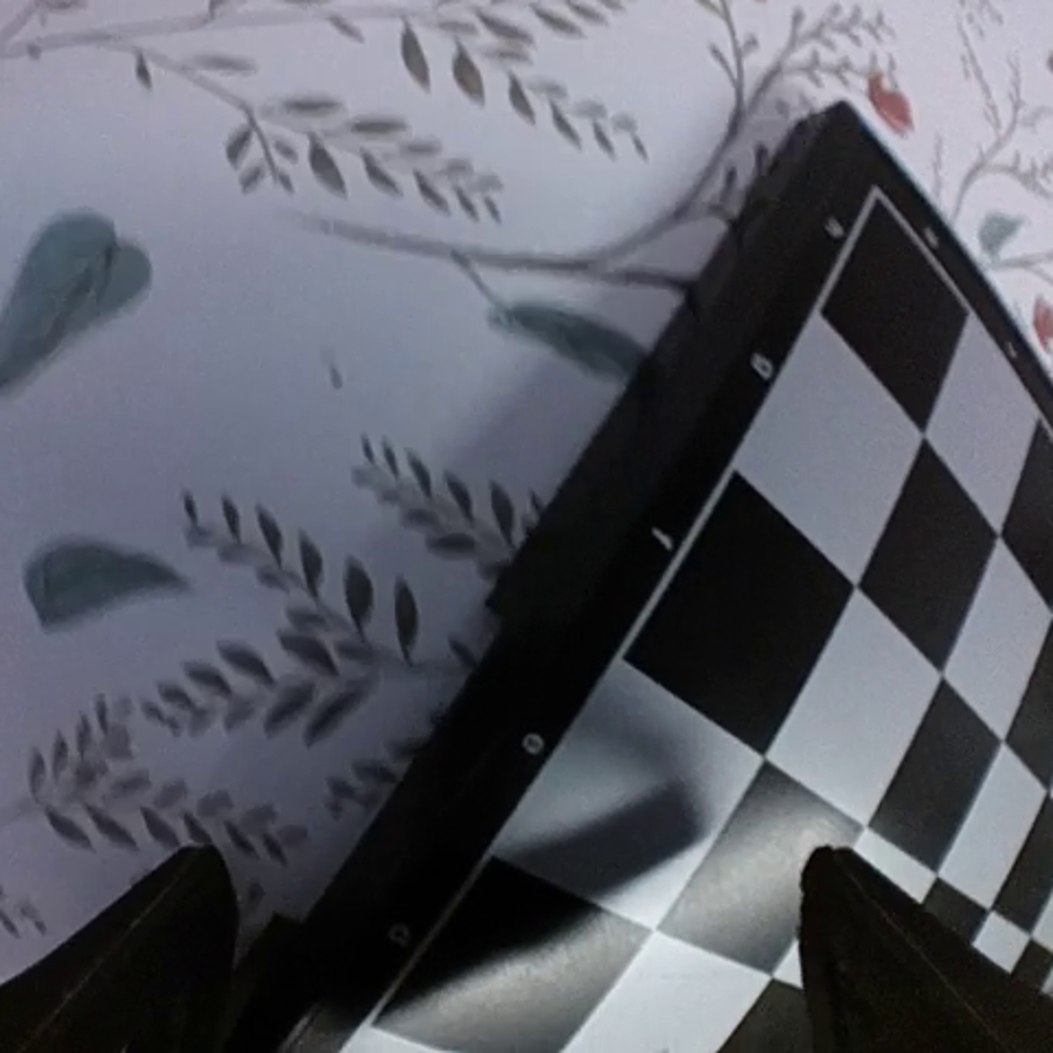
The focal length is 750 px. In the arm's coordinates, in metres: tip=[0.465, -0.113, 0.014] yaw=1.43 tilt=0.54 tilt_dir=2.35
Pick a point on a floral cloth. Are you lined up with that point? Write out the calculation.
Floral cloth: pixel (233, 312)
Where the gripper would land: (509, 889)
Gap right in the picture ≈ -0.035 m
Gap up in the picture ≈ 0.081 m
Picture right, in the arm's axes = (cos(yaw), sin(yaw)) = (cos(1.43), sin(1.43)) = (0.140, 0.990)
Picture up, in the arm's axes = (-sin(yaw), cos(yaw)) = (-0.990, 0.140)
Move = gap right · picture right + gap up · picture up = -0.035 · (0.140, 0.990) + 0.081 · (-0.990, 0.140) = (-0.085, -0.023) m
Goal = tip + move = (0.465, -0.113) + (-0.085, -0.023) = (0.380, -0.136) m
Length of the move = √((-0.085)² + (-0.023)²) = 0.088 m
Lined up (within 0.02 m)? 0.088 ≥ 0.02, so no
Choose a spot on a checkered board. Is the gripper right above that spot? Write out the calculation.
Checkered board: pixel (896, 657)
Where the gripper would land: (509, 889)
Gap right in the picture ≈ 0.073 m
Gap up in the picture ≈ 0.027 m
Picture right, in the arm's axes = (cos(yaw), sin(yaw)) = (cos(1.43), sin(1.43)) = (0.140, 0.990)
Picture up, in the arm's axes = (-sin(yaw), cos(yaw)) = (-0.990, 0.140)
Move = gap right · picture right + gap up · picture up = 0.073 · (0.140, 0.990) + 0.027 · (-0.990, 0.140) = (-0.017, 0.076) m
Goal = tip + move = (0.465, -0.113) + (-0.017, 0.076) = (0.448, -0.037) m
Length of the move = √((-0.017)² + 0.076²) = 0.078 m
Lined up (within 0.02 m)? 0.078 ≥ 0.02, so no
